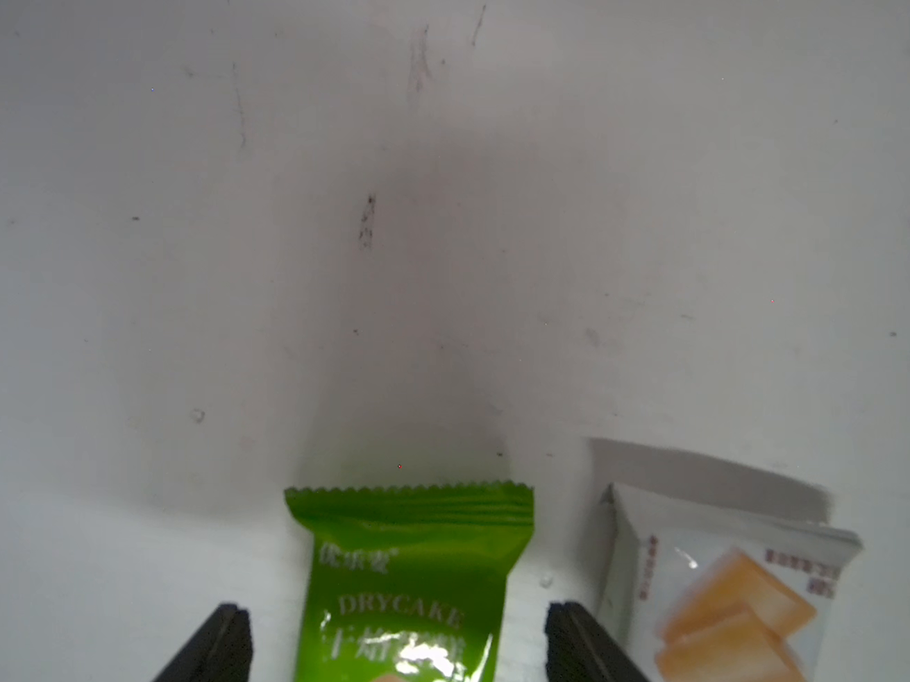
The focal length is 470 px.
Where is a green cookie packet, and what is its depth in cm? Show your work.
Pixel: (418, 552)
Edges: (301, 631), (499, 633)
Size in pixels = √((499 − 301)² + (633 − 631)²) = 198 px
True size ≈ 4.4 cm
Depth = focal length × true size ÷ size in pixels = 470 × 4.4 ÷ 198 = 10.4 cm
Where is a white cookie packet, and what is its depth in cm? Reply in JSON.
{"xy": [720, 593], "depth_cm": 9.7}
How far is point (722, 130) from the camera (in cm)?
10.2
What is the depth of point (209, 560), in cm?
11.9
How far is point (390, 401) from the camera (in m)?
0.113
